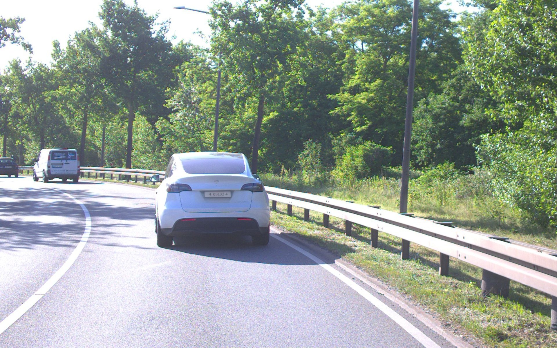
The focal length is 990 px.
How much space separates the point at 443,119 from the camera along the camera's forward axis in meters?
45.6

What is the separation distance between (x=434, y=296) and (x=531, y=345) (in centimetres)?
267

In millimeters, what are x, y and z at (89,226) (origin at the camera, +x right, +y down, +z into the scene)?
(-4040, 1204, 21456)

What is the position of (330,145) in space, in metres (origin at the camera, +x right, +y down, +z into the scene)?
(3.20, -1.46, 58.60)

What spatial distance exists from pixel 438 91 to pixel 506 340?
48.2 metres

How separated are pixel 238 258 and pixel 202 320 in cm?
567

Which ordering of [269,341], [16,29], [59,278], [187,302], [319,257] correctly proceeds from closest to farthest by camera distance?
[269,341], [187,302], [59,278], [319,257], [16,29]

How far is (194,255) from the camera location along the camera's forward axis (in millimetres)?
15486

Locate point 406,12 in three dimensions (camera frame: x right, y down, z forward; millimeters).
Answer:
(7218, -8730, 55338)

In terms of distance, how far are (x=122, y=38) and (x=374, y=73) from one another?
1429cm

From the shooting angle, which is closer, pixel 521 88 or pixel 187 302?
pixel 187 302

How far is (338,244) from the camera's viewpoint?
629 inches

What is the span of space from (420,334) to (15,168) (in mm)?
65035

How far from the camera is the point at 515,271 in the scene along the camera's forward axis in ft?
27.8

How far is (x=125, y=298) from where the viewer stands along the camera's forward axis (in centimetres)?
1062

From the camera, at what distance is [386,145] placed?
163ft

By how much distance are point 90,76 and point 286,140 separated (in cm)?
1350

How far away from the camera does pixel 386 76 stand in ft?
185

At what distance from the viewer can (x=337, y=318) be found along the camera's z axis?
9332 mm

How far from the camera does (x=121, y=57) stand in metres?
53.1

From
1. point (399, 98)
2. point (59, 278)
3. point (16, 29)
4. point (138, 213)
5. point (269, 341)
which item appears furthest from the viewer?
point (399, 98)

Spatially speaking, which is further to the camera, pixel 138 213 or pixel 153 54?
pixel 153 54
